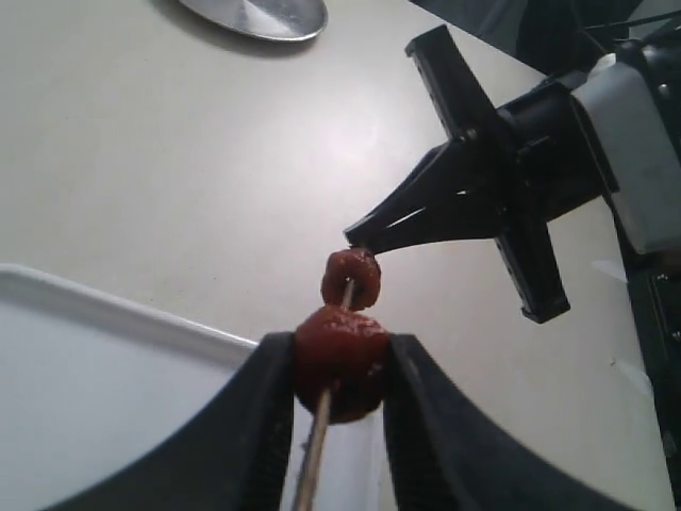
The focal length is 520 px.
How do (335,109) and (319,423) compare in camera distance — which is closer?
(319,423)

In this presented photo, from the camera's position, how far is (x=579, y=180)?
9.89 inches

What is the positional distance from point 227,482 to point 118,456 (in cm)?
24.5

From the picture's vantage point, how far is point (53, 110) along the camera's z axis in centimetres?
39.8

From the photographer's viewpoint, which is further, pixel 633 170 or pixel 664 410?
pixel 664 410

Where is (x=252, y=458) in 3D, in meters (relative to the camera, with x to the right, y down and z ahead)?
(-0.011, 0.030, 0.070)

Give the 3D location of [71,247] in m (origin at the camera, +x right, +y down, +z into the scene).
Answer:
(-0.169, 0.010, 0.334)

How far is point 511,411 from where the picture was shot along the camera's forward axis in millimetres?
387

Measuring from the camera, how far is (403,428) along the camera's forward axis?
3.76 inches

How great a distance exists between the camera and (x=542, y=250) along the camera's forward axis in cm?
25.9

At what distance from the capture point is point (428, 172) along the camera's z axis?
0.25 meters

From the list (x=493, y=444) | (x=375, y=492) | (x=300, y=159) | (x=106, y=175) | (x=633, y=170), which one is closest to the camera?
(x=493, y=444)

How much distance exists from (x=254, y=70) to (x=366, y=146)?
0.14m

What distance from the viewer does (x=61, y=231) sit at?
1.108 feet

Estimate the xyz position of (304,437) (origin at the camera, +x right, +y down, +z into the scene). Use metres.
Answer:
(-0.020, 0.122, 0.313)

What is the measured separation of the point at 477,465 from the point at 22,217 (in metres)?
0.35

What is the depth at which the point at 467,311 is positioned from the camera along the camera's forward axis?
43.4cm

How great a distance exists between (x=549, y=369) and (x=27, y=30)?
1.682 ft

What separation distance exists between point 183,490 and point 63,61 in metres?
0.46

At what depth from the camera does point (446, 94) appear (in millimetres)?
254

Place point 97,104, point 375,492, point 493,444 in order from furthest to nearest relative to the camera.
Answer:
1. point 97,104
2. point 375,492
3. point 493,444

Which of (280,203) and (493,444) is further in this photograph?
(280,203)

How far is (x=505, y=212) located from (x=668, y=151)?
0.08 meters
